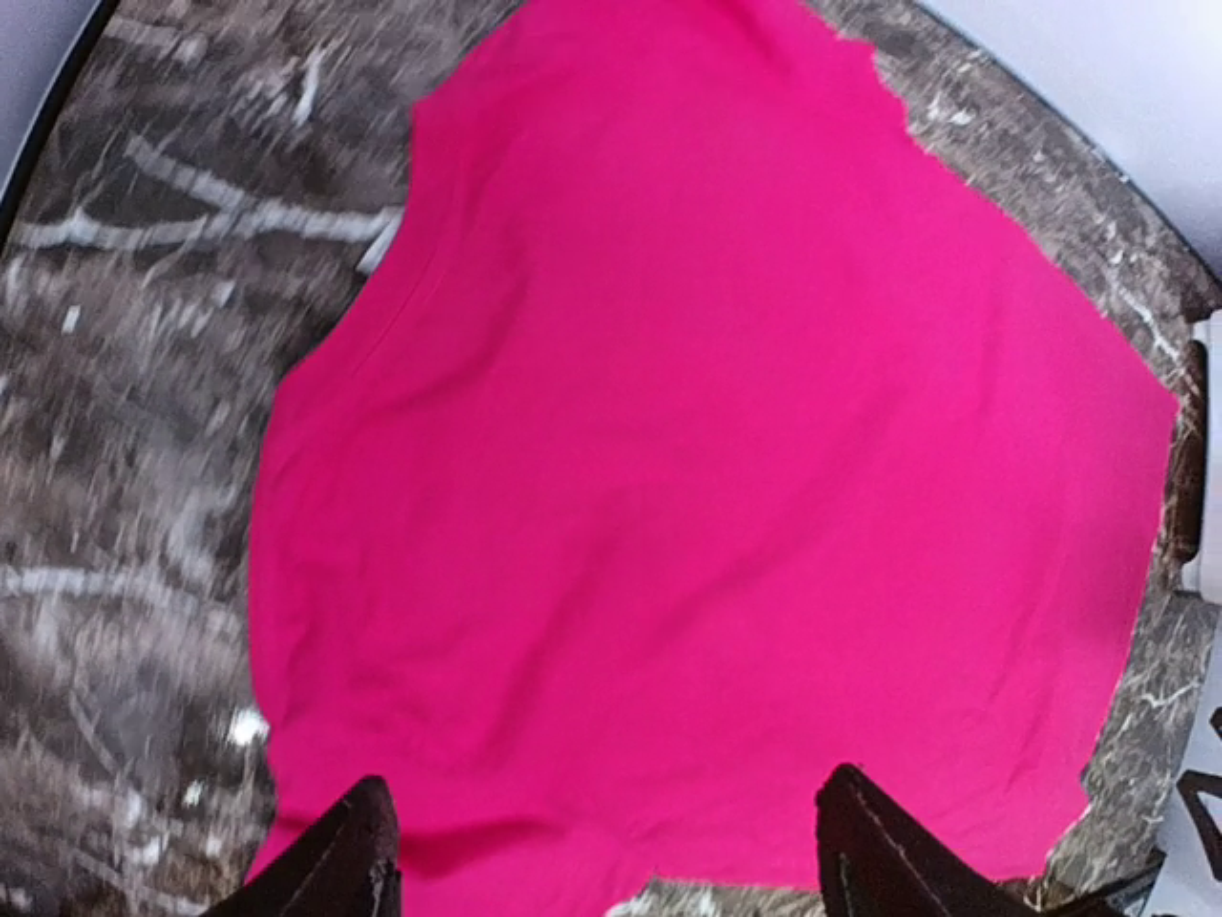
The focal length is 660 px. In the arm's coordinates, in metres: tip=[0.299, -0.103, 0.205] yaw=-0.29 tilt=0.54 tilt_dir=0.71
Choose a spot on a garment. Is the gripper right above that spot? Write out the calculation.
Garment: at (711, 469)
Going straight down, the gripper lands at: (469, 603)
Error right in the image ≈ 0.114 m
Error up in the image ≈ 0.057 m
Image right, in the arm's axes = (cos(yaw), sin(yaw)) = (cos(-0.29), sin(-0.29)) = (0.958, -0.286)
Image up, in the arm's axes = (-sin(yaw), cos(yaw)) = (0.286, 0.958)
Move = error right × image right + error up × image up = 0.114 × (0.958, -0.286) + 0.057 × (0.286, 0.958) = (0.126, 0.022) m
Goal = tip + move = (0.299, -0.103) + (0.126, 0.022) = (0.425, -0.081) m
Distance to move = √(0.126² + 0.022²) = 0.128 m
Lined up (within 0.02 m)? 0.128 ≥ 0.02, so no
